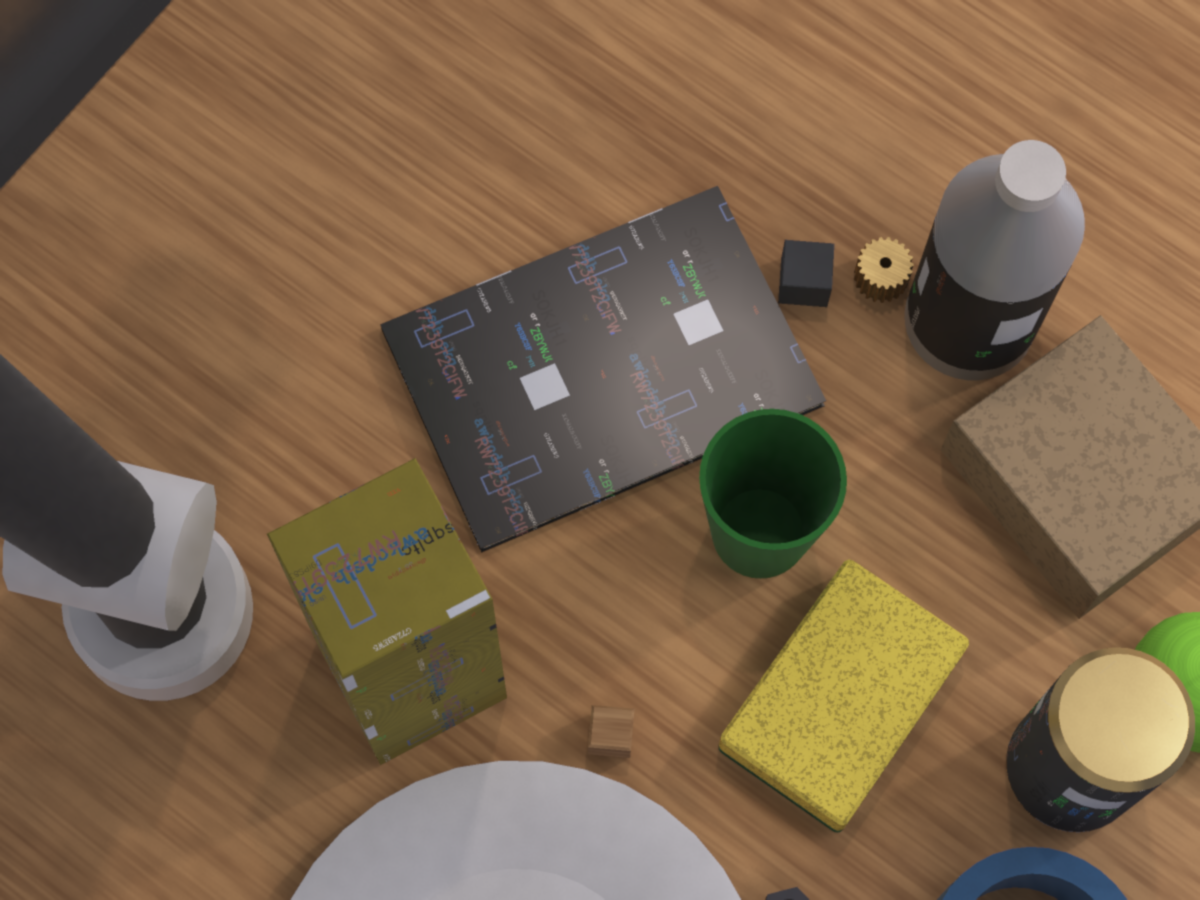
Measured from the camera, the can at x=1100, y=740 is 1.07 m away.
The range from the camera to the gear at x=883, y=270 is 1.25 m.
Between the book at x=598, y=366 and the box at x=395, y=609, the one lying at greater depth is the book.
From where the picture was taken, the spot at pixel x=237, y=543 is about 1.22 m away.
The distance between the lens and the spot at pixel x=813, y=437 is 1.15 m.
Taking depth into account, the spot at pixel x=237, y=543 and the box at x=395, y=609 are 0.24 m apart.
